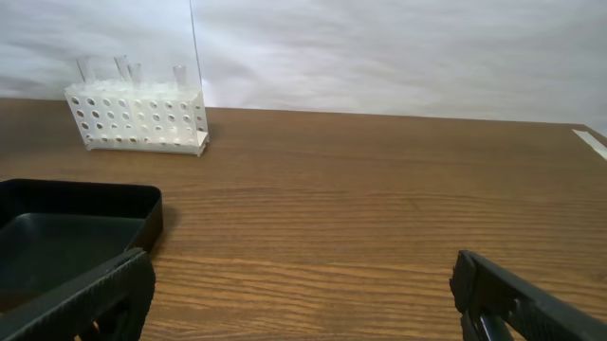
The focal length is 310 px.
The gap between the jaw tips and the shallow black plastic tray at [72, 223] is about 35 centimetres.
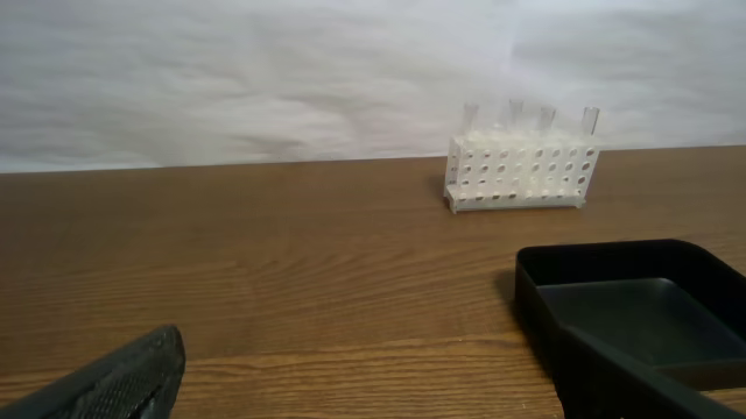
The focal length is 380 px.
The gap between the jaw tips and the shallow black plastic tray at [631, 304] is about 35 centimetres.
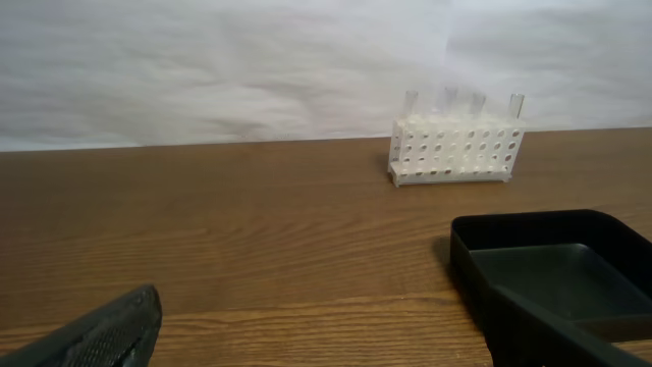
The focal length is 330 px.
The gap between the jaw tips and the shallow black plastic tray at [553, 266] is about 35 centimetres.
